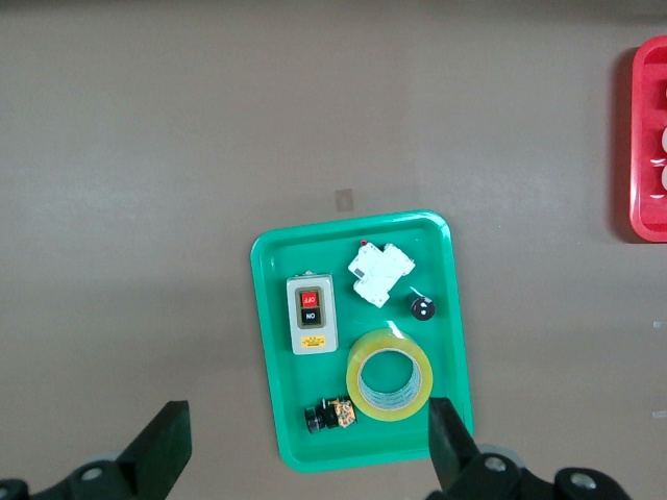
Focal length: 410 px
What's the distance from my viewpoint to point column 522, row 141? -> approx. 541 millimeters
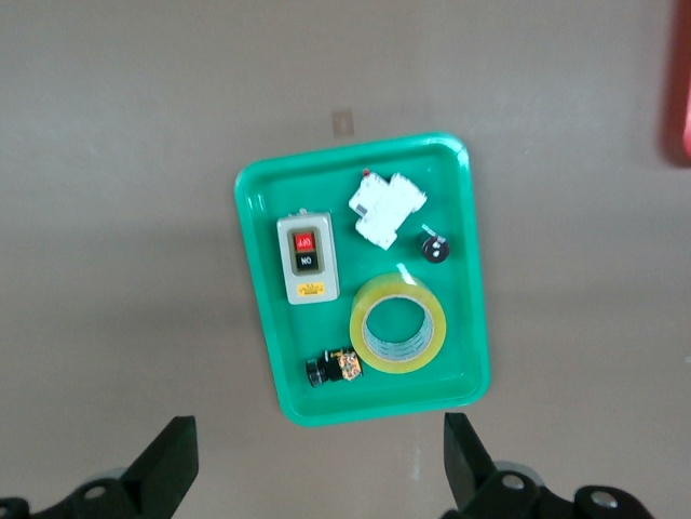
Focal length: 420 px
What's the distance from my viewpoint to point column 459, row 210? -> approx. 475 millimeters
